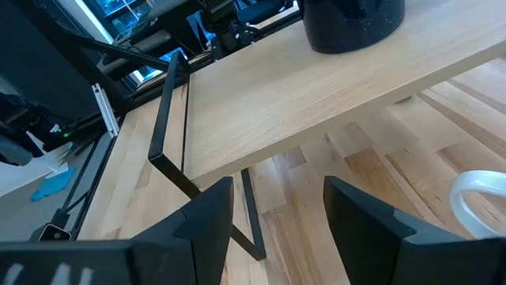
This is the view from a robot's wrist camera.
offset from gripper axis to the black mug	right by 0.062 m / up by 0.073 m
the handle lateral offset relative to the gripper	right by 0.127 m
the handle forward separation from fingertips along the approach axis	0.041 m
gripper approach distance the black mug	0.136 m
